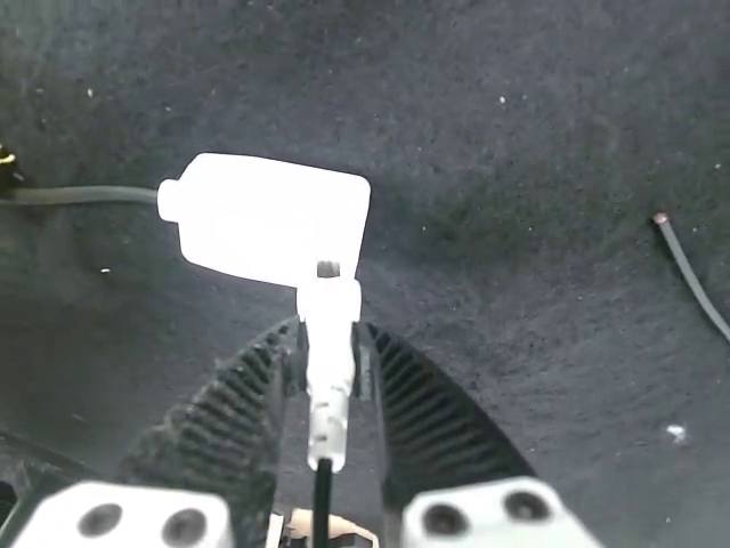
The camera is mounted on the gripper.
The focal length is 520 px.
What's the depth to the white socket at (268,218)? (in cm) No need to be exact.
About 14cm
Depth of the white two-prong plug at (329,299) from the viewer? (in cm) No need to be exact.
About 13cm
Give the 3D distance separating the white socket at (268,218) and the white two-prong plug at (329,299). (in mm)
About 28mm
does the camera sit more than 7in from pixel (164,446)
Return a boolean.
False
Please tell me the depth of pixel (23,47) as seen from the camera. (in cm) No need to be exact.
About 13cm
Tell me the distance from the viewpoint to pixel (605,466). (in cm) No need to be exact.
About 21cm
